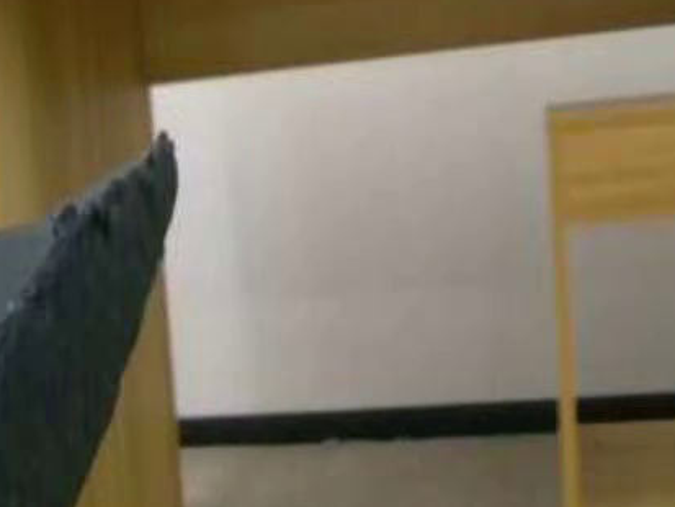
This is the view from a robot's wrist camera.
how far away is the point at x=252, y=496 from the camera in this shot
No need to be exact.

144 cm

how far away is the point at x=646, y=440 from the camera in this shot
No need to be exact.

113 cm

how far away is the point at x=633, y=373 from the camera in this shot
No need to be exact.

140 cm

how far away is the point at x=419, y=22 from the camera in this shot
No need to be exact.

115 cm

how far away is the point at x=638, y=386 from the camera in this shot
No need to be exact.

140 cm

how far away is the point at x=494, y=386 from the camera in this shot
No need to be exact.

149 cm

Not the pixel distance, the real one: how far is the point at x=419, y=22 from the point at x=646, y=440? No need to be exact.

57 cm

